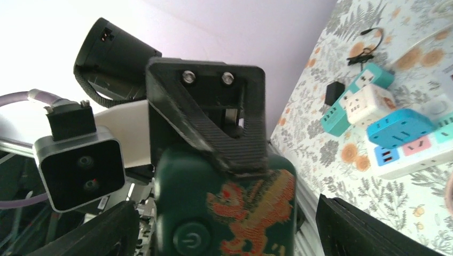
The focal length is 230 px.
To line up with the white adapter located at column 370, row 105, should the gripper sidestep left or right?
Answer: right
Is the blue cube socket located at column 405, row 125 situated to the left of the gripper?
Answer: No.
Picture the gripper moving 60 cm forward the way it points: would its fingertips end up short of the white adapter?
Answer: No.
